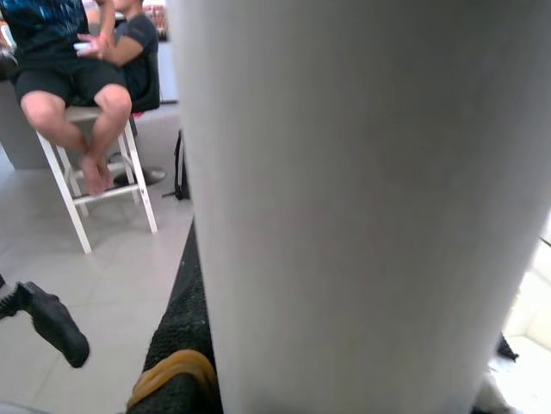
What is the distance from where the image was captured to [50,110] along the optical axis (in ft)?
3.96

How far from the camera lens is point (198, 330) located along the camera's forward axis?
68mm

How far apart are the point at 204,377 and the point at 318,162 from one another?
0.05 m

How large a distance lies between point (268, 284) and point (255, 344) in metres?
0.01

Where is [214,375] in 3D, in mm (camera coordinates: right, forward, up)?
(-12, 66, -33)

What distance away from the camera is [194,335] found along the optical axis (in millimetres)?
68

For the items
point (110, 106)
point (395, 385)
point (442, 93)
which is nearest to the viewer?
point (442, 93)

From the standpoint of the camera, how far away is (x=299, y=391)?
0.06 metres

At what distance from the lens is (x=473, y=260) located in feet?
0.16

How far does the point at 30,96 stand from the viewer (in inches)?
46.68

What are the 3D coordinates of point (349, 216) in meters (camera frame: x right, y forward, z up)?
(0.010, 0.047, -0.001)

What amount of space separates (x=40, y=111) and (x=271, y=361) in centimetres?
143.7

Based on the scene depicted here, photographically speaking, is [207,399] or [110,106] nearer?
[207,399]

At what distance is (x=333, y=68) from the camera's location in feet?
0.14

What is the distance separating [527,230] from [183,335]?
2.40 inches

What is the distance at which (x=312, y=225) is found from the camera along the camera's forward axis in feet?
0.16

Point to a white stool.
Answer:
(105,194)
